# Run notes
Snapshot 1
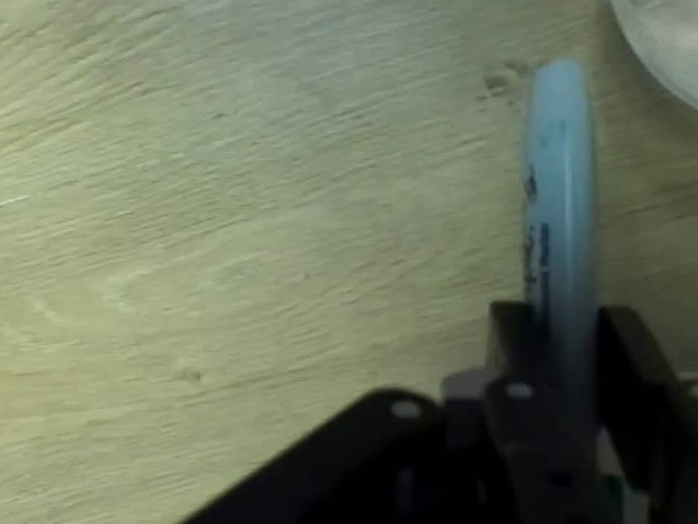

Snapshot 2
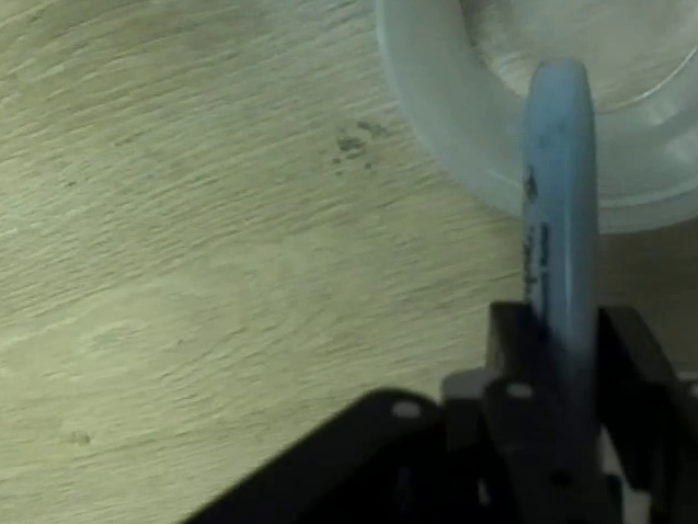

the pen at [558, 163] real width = 0.015 meters
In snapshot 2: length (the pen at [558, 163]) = 0.066 meters
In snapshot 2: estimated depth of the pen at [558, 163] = 0.161 meters
